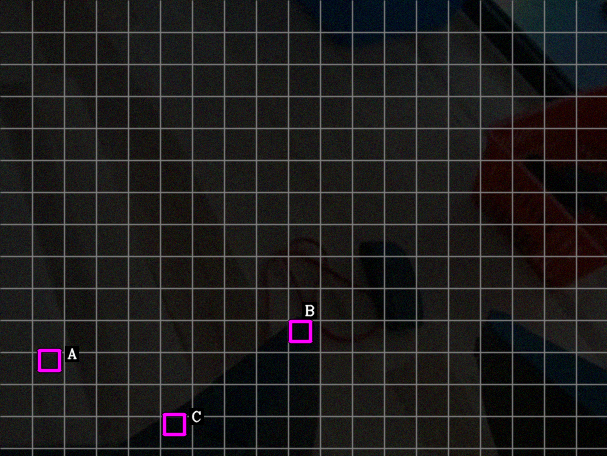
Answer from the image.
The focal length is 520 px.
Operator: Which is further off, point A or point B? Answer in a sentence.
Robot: Of the two, point A and point B, the farther is point A.
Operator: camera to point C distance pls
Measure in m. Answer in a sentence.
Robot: By my estimate, point C is 0.061 meters from the camera.
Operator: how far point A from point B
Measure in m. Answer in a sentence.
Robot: The segment joining point A and point B has a length of 0.189 meters.
